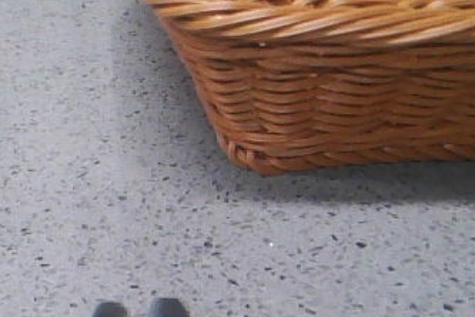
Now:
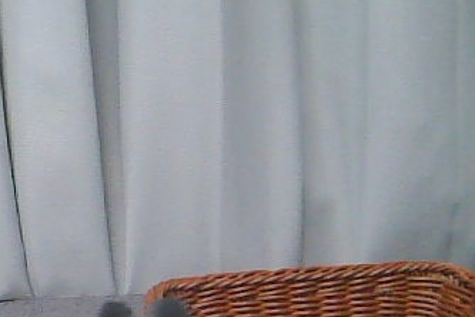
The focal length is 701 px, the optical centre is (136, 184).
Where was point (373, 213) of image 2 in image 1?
out of view
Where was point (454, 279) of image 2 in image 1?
out of view
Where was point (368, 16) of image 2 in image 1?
out of view
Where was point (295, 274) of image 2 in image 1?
out of view
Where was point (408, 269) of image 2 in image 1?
out of view
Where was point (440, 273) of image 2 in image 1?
out of view
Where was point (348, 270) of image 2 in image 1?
out of view
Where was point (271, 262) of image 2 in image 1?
out of view
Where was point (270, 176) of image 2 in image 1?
out of view
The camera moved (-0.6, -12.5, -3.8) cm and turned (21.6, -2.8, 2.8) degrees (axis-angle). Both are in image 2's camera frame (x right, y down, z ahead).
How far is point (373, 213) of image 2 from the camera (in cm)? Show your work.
Match in image 1: out of view, so can't triangulate
Estimated depth: about 65.4 cm
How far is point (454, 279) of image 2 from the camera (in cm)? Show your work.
Match in image 1: out of view, so can't triangulate
Estimated depth: about 51.8 cm
